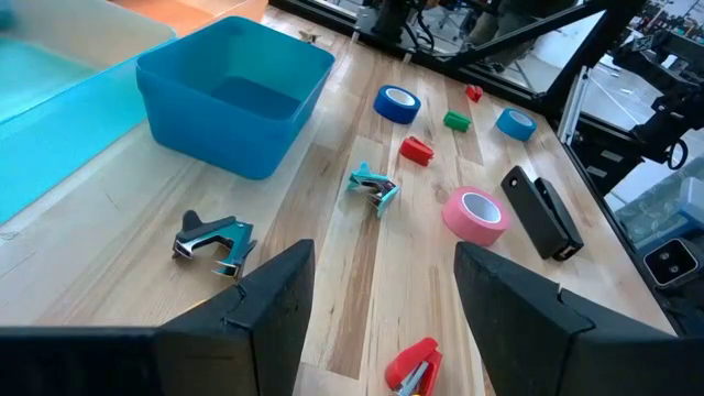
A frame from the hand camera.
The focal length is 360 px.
Work out which of pixel column 347, row 158 and pixel column 507, row 351 is closer to the camera.
Pixel column 507, row 351
Of pixel column 600, row 116 and pixel column 505, row 356, which one is farther from the camera?
Pixel column 600, row 116
How much distance separates the camera from pixel column 664, row 77? (in centimeters)
68.4 cm
Report the depth value at pixel column 689, row 212. (in centimeters)
84.9 cm
Camera distance of pixel column 366, row 360? (in centimeters)
22.8 cm
What's the distance between pixel column 507, row 351 and pixel column 505, row 356? (in centimeters)
0.2 cm
